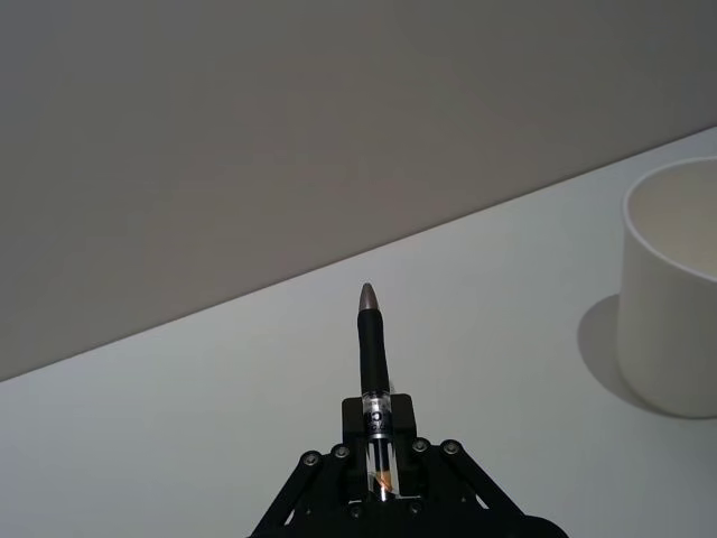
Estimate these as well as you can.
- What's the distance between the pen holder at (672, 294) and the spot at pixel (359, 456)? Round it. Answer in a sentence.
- A straight line from the pen holder at (672, 294) to the spot at pixel (359, 456) would be 14cm long.
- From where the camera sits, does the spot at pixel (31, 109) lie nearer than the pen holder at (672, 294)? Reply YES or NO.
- NO.
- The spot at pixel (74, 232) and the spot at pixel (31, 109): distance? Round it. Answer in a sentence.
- The distance of the spot at pixel (74, 232) from the spot at pixel (31, 109) is about 9cm.
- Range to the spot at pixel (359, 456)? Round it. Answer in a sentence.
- The camera sees the spot at pixel (359, 456) at a depth of 15cm.
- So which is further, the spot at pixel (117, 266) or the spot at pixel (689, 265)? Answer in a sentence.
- For the spot at pixel (117, 266) versus the spot at pixel (689, 265), the deeper object is the spot at pixel (117, 266).
